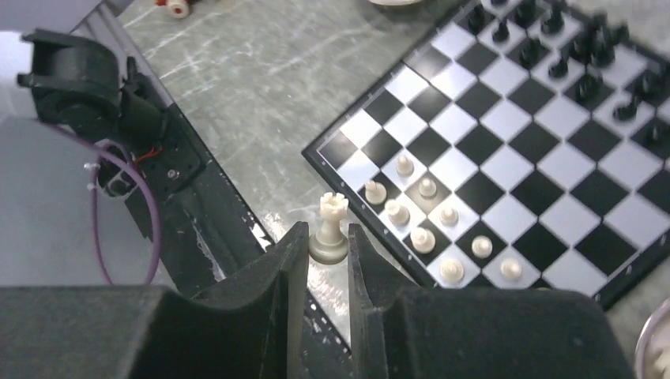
1. Depth to the white rook @ 330,212, please. Tell me briefly.
The white rook @ 330,212 appears at a camera distance of 13.4 centimeters.
2. How far off is point 197,50 from the white rook @ 330,212? Tell me briefly.
The distance from the white rook @ 330,212 to point 197,50 is 44.0 centimeters.
3. How far is point 276,358 from me, looking through this camera? Tell me briefly.
Relative to the camera, point 276,358 sits at a depth of 7.2 centimeters.
4. farther from camera: point 197,50 or point 640,118? Tell me briefly.
Looking at point 197,50 and point 640,118, the one further back is point 197,50.
5. Find the distance between point 401,166 and point 297,290. Tell me briefly.
Measured point to point, point 401,166 and point 297,290 are 23.1 centimeters apart.
